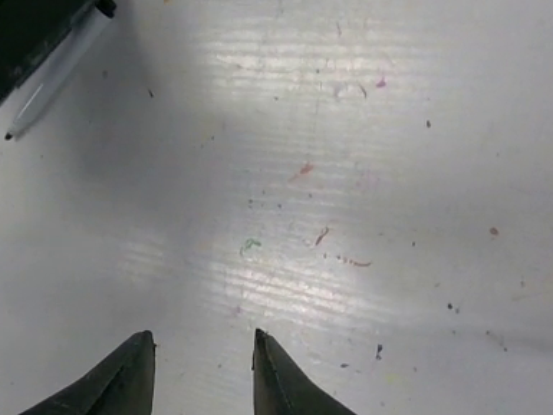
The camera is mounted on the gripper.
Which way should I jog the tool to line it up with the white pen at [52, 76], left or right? left
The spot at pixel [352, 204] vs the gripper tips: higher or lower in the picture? higher
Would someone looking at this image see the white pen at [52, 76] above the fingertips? yes
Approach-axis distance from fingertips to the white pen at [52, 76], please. 16.3cm
